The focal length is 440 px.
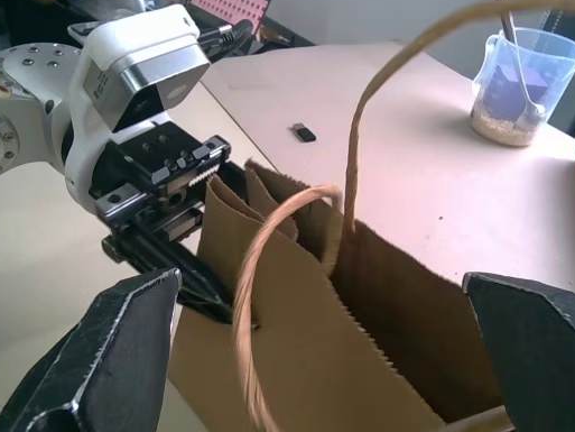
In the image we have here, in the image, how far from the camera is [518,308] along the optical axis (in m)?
0.08

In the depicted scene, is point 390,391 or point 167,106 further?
point 167,106

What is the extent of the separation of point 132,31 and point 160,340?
0.422 feet

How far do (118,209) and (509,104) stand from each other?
1.624 feet

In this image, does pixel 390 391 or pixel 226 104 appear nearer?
pixel 390 391

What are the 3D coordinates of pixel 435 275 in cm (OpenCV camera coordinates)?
(4.8, 1.9, 14.3)

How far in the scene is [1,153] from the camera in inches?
8.83

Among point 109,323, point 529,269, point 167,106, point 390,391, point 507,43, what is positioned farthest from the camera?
point 507,43

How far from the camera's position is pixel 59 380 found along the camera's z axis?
0.06m

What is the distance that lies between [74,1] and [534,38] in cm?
101.2

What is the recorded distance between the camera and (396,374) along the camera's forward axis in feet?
0.42

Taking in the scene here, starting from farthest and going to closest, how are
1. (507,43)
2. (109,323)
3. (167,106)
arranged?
1. (507,43)
2. (167,106)
3. (109,323)

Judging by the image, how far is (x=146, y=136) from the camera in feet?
0.69

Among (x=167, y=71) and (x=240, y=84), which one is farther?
(x=240, y=84)

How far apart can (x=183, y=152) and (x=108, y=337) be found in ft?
0.51

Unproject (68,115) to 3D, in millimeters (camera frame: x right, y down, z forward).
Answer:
(-105, -48, 214)

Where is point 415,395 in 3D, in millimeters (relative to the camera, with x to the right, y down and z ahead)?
(36, 51, 124)

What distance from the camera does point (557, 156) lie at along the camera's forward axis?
0.54 metres

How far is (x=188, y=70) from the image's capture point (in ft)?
0.60

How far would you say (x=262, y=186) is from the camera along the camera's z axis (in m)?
0.18

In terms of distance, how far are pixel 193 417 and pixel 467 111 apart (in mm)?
548

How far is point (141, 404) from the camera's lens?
7.5cm

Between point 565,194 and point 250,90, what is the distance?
0.38 meters
